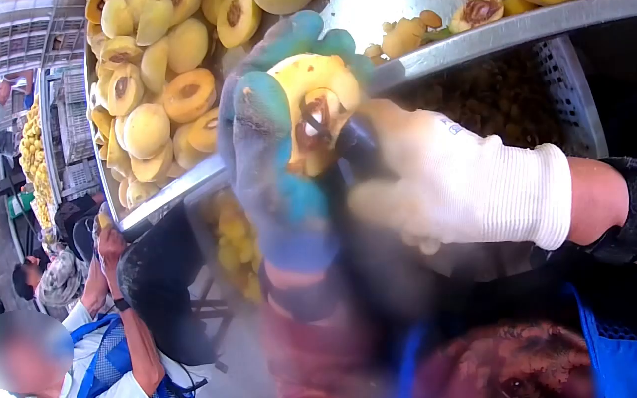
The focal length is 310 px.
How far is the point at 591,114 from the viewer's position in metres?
0.243

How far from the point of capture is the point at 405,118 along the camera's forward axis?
143 millimetres

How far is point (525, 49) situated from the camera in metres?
0.430

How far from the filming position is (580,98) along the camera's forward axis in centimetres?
24.8

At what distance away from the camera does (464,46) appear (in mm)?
164

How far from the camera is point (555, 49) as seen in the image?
265 mm

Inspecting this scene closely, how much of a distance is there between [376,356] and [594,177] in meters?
0.209

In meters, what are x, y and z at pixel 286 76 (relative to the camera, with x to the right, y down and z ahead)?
(-0.017, -0.055, 0.133)

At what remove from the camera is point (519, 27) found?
0.141m

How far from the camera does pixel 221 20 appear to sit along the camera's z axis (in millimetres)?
288

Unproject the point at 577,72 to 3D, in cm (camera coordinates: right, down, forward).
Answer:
(29.6, -15.3, 24.0)

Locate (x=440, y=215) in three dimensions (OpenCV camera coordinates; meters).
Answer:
(0.055, 0.008, 0.130)

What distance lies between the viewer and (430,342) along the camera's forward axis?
205mm
